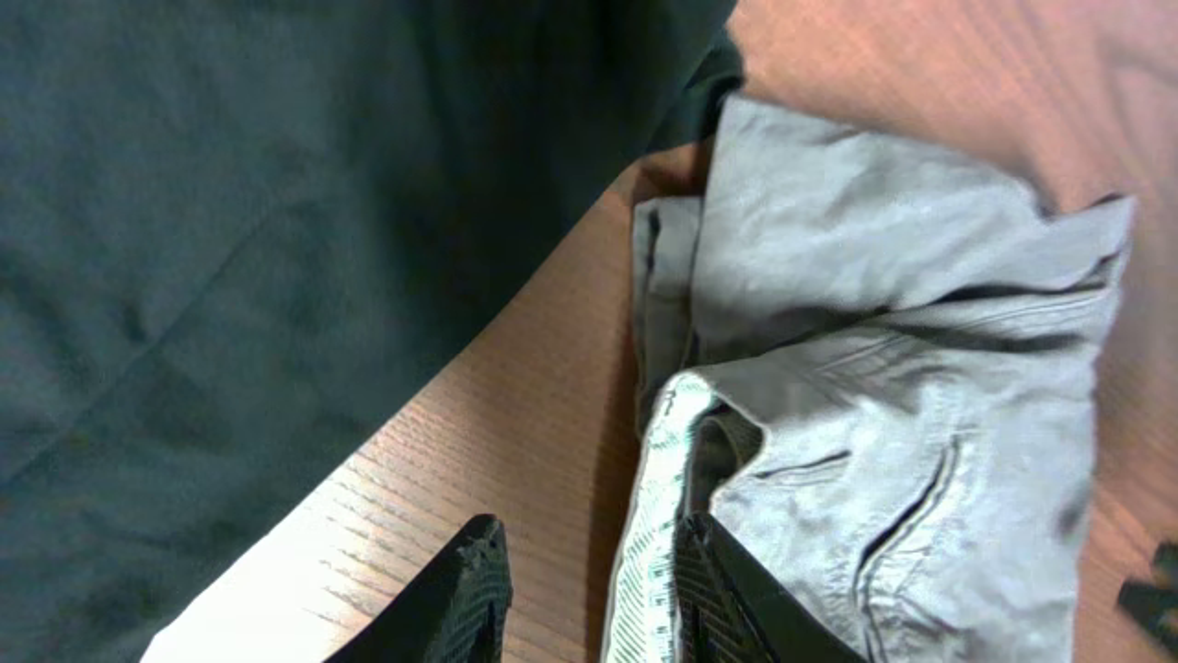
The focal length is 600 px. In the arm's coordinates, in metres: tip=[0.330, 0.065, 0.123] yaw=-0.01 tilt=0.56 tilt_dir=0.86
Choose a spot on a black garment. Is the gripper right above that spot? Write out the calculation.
Black garment: at (304, 172)
Going straight down, the gripper lands at: (452, 409)
Error right in the picture: about -0.049 m
Error up in the picture: about 0.079 m
Picture right, in the arm's axes = (cos(yaw), sin(yaw)) = (cos(-0.01), sin(-0.01)) = (1.000, -0.010)
Picture up, in the arm's axes = (-sin(yaw), cos(yaw)) = (0.010, 1.000)
Move = error right * picture right + error up * picture up = -0.049 * (1.000, -0.010) + 0.079 * (0.010, 1.000) = (-0.048, 0.079) m
Target = tip + move = (0.330, 0.065) + (-0.048, 0.079) = (0.282, 0.144) m
Length of the move = sqrt((-0.048)^2 + 0.079^2) = 0.092 m
Lined up (within 0.02 m)? 0.092 >= 0.02, so no
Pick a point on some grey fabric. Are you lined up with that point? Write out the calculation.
Grey fabric: at (873, 212)
Going straight down, the gripper lands at: (452, 409)
Error right in the picture: about 0.171 m
Error up in the picture: about 0.080 m
Picture right, in the arm's axes = (cos(yaw), sin(yaw)) = (cos(-0.01), sin(-0.01)) = (1.000, -0.010)
Picture up, in the arm's axes = (-sin(yaw), cos(yaw)) = (0.010, 1.000)
Move = error right * picture right + error up * picture up = 0.171 * (1.000, -0.010) + 0.080 * (0.010, 1.000) = (0.172, 0.078) m
Target = tip + move = (0.330, 0.065) + (0.172, 0.078) = (0.502, 0.143) m
Length of the move = sqrt(0.172^2 + 0.078^2) = 0.189 m
Lined up (within 0.02 m)? 0.189 >= 0.02, so no
